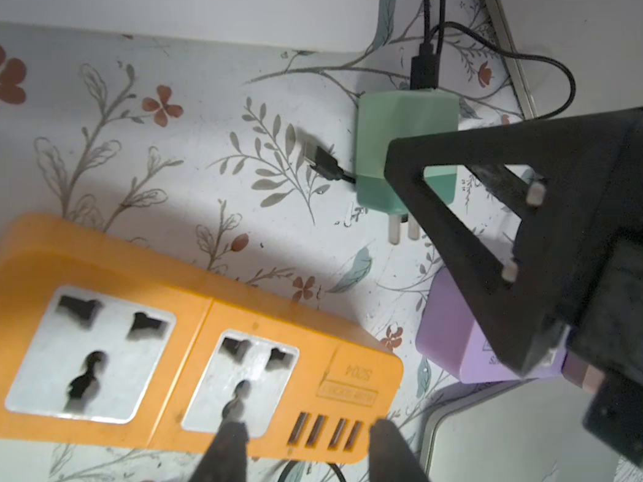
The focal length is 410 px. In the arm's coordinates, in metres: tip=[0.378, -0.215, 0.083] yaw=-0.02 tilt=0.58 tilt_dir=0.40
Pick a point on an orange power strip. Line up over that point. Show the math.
Orange power strip: at (164, 335)
Where the gripper would land: (243, 341)
Gap right in the picture ≈ -0.024 m
Gap up in the picture ≈ 0.010 m
Picture right, in the arm's axes = (cos(yaw), sin(yaw)) = (cos(-0.02), sin(-0.02)) = (1.000, -0.020)
Picture up, in the arm's axes = (-sin(yaw), cos(yaw)) = (0.020, 1.000)
Move = gap right × picture right + gap up × picture up = -0.024 × (1.000, -0.020) + 0.010 × (0.020, 1.000) = (-0.024, 0.010) m
New position = tip + move = (0.378, -0.215) + (-0.024, 0.010) = (0.354, -0.205) m
Length of the move = √((-0.024)² + 0.010²) = 0.026 m
Already lined up (within 0.02 m)? 0.026 ≥ 0.02, so no
